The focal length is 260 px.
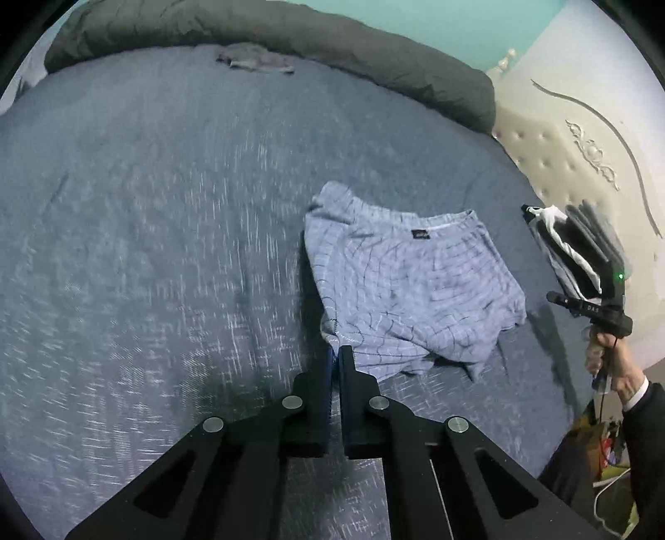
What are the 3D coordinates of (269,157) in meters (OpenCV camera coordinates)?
(-0.077, -0.147, 0.272)

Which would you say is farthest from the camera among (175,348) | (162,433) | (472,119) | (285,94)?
(472,119)

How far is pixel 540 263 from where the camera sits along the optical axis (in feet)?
1.71

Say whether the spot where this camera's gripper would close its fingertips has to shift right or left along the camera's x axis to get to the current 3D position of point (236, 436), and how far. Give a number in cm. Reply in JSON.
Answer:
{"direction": "left", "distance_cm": 2.9}

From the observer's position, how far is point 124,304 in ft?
0.46

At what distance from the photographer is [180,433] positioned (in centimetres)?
12.2

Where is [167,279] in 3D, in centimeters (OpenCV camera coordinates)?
(-12.5, -0.2, 16.3)

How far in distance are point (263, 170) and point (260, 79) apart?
32.1 centimetres

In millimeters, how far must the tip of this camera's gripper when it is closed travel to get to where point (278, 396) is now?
69

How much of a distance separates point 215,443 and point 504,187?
92.0cm

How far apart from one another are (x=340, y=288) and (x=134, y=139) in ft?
0.98

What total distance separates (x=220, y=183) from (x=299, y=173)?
0.10 metres

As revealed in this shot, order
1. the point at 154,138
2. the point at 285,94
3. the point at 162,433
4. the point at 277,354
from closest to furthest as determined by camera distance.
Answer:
the point at 162,433 < the point at 277,354 < the point at 154,138 < the point at 285,94

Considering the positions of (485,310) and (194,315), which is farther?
(485,310)

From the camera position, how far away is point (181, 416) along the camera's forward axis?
0.13 meters

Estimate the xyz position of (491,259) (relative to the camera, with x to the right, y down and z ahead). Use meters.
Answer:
(0.259, -0.036, 0.363)

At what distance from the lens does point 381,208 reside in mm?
296

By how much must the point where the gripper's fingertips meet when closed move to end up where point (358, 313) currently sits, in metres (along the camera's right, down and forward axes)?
(0.021, -0.008, 0.086)

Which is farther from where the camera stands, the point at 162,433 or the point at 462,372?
the point at 462,372

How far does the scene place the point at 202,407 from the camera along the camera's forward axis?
0.451 feet

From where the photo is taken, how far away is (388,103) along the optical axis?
23.42 inches

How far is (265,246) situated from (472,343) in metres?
0.23

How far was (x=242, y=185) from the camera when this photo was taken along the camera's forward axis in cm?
23.5

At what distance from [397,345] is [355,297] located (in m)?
0.06

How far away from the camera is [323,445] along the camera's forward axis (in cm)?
6.5

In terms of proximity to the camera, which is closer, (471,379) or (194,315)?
(194,315)

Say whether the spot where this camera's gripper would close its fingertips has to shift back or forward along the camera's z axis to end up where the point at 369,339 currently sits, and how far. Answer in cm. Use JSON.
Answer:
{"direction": "forward", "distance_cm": 7.9}
